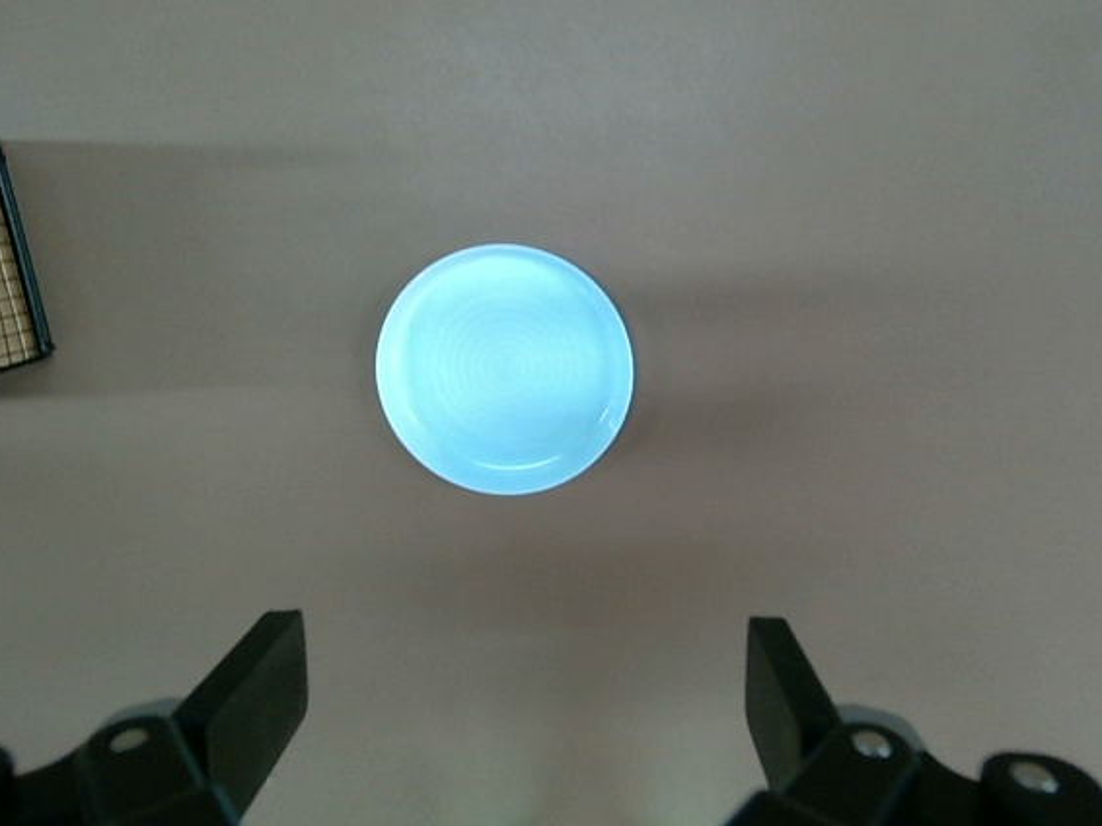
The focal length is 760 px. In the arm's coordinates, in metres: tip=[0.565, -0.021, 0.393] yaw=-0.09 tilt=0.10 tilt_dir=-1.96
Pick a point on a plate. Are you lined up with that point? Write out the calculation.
Plate: at (503, 357)
Where the gripper would land: (578, 331)
Offset right in the image ≈ -0.056 m
Offset up in the image ≈ -0.019 m
Image right, in the arm's axes = (cos(yaw), sin(yaw)) = (cos(-0.09), sin(-0.09)) = (0.996, -0.090)
Image up, in the arm's axes = (-sin(yaw), cos(yaw)) = (0.090, 0.996)
Move = offset right * image right + offset up * image up = -0.056 * (0.996, -0.090) + (-0.019) * (0.090, 0.996) = (-0.057, -0.014) m
Goal = tip + move = (0.565, -0.021) + (-0.057, -0.014) = (0.508, -0.035) m
Distance to move = sqrt((-0.057)^2 + (-0.014)^2) = 0.059 m
Lined up (within 0.02 m)? 0.059 >= 0.02, so no
